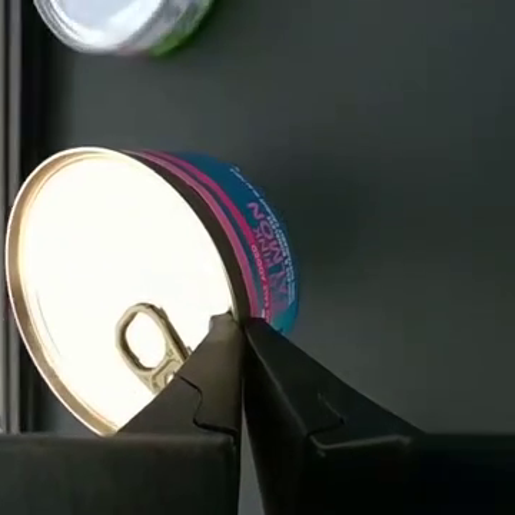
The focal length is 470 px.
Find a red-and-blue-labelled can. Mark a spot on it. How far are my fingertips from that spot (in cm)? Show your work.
Where the fingertips would meet: at (244, 343), depth ≈ 11.0 cm
Red-and-blue-labelled can: at (223, 198), depth ≈ 11.6 cm
Ahead = object depth − fingertip depth = 11.6 − 11.0 = 0.6 cm
Right of the fingertips ≈ -0.4 cm
Down from the fingertips ≈ -3.5 cm
Straight-line distance = √(ahead² + right² + down²) = √(0.6² + (-0.4)² + (-3.5)²) = 3.6 cm
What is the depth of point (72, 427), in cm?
30.5
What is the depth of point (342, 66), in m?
0.169
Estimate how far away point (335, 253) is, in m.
0.186
